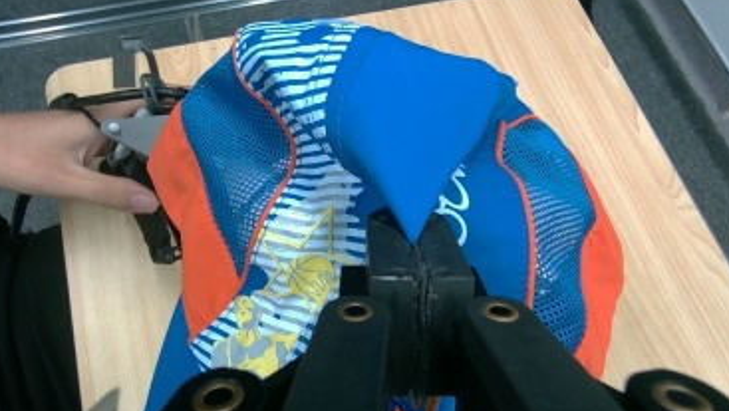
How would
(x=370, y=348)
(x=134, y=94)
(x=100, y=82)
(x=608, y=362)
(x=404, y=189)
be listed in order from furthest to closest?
(x=100, y=82), (x=608, y=362), (x=134, y=94), (x=404, y=189), (x=370, y=348)

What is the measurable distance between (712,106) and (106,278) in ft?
5.06

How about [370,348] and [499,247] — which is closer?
[370,348]

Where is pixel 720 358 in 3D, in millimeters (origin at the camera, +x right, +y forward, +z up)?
(329, 392, -142)

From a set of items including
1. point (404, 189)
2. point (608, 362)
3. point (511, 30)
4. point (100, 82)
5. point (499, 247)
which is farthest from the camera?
point (511, 30)

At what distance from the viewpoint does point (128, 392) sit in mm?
333

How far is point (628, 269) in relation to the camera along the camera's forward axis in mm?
413

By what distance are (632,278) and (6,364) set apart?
1.856ft

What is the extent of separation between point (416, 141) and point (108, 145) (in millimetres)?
292

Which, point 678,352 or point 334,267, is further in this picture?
point 678,352

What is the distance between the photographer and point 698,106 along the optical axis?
125.3 cm

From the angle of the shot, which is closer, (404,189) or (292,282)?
(404,189)

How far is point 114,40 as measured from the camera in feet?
3.85

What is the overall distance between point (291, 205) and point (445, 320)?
0.205 feet

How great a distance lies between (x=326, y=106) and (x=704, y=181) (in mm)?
1430

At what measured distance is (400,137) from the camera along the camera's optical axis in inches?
4.11

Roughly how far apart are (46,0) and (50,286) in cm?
114.9

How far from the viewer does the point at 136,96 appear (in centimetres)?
29.5

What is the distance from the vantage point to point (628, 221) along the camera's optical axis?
0.43 meters

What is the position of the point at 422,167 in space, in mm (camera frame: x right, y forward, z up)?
(14, 102, 9)

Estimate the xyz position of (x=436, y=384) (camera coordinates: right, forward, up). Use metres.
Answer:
(0.014, 0.081, -0.034)

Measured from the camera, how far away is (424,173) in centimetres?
10.1

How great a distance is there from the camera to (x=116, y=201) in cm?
29.2
